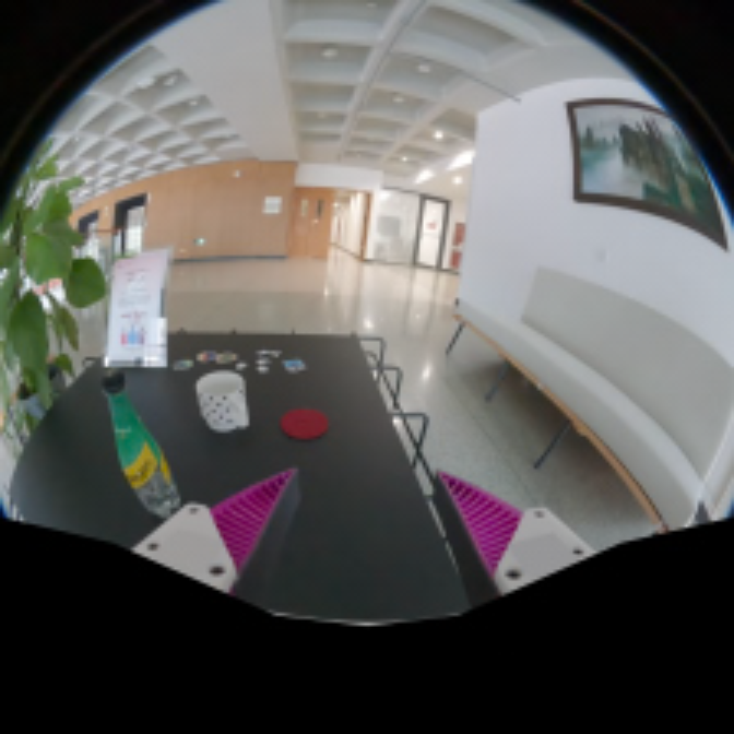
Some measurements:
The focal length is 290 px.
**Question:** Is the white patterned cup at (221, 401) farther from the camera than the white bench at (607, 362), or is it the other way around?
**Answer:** white bench

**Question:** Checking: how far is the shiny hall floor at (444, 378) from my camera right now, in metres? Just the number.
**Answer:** 1.704

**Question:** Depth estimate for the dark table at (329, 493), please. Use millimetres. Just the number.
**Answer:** 382

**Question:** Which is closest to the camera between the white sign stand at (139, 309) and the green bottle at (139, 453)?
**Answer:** green bottle

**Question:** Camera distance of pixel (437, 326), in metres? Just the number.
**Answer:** 2.805

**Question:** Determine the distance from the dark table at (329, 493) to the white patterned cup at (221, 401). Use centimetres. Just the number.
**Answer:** 22.9

